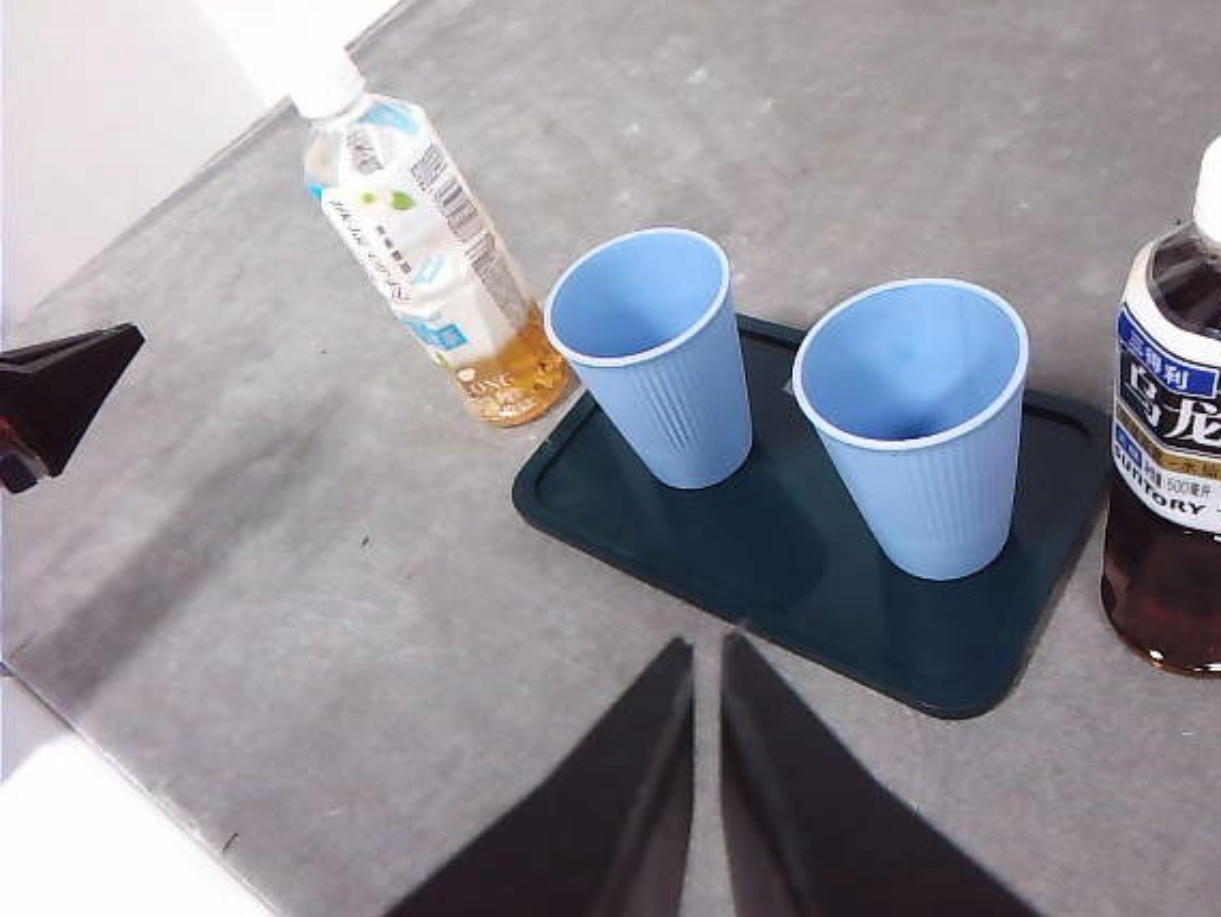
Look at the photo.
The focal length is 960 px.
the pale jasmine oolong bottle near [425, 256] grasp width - 6.3cm
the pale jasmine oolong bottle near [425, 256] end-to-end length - 20.5cm
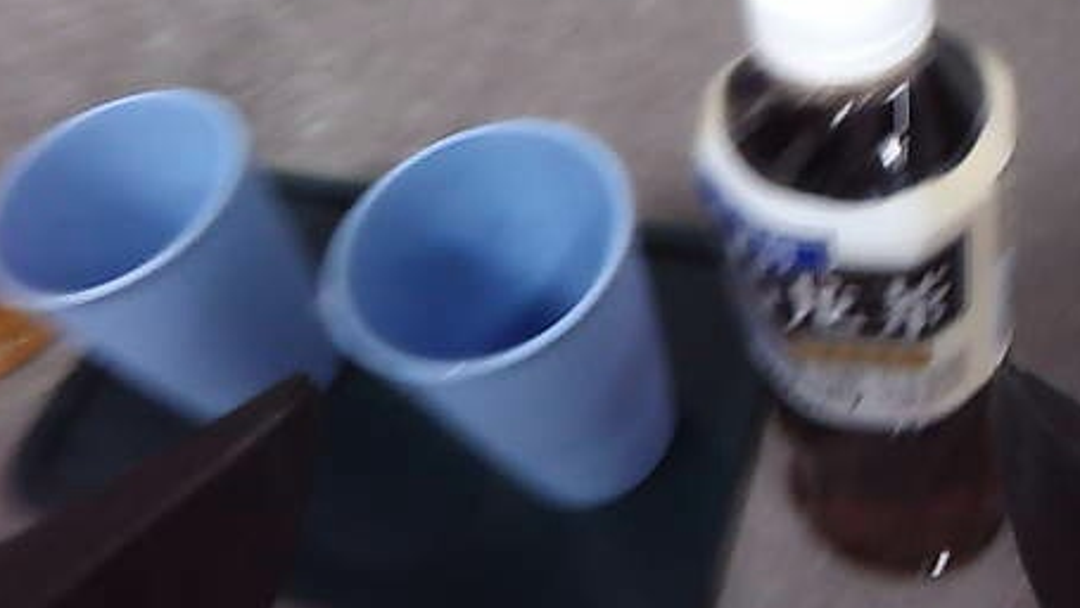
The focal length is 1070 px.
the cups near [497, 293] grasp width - 11.0cm
